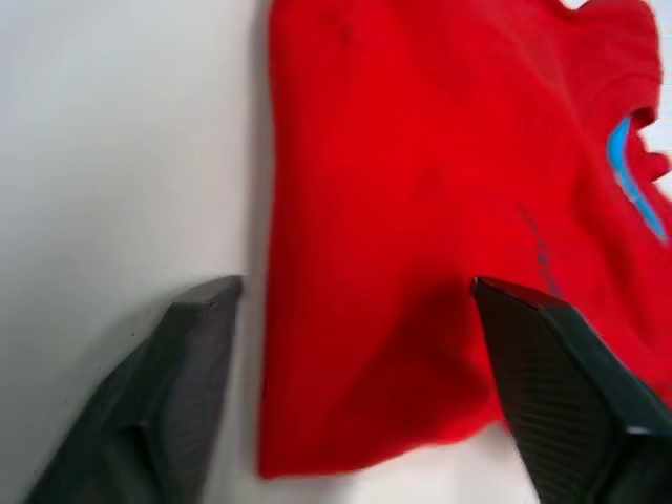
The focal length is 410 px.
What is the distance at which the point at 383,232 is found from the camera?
103mm

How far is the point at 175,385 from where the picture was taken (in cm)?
6.2

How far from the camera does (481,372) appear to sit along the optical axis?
9.6cm

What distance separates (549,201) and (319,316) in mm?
99

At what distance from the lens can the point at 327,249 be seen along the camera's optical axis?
9.7 cm

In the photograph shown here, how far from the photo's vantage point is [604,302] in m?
0.143

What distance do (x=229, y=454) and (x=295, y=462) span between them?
0.015 meters

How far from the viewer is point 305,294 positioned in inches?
3.69

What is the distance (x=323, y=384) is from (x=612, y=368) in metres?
0.054

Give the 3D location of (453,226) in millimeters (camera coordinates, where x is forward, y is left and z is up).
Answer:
(111, -31, 6)

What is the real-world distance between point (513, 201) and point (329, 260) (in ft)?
0.232

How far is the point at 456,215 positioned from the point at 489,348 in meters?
0.038

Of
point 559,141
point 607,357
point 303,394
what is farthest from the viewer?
point 559,141

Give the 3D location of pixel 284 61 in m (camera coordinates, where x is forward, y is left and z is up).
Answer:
(0.111, 0.014, 0.051)

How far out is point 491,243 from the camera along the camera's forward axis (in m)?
0.116

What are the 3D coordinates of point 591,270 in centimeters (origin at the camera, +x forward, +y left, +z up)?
(14.5, -9.1, -0.8)

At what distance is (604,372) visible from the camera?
61 millimetres

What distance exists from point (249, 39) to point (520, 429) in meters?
0.120

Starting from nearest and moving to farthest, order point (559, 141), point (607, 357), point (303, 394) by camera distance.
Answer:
1. point (607, 357)
2. point (303, 394)
3. point (559, 141)

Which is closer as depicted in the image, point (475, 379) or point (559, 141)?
point (475, 379)

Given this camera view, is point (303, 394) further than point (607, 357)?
Yes

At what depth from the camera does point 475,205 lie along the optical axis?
0.387ft

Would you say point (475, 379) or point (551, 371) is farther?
point (475, 379)
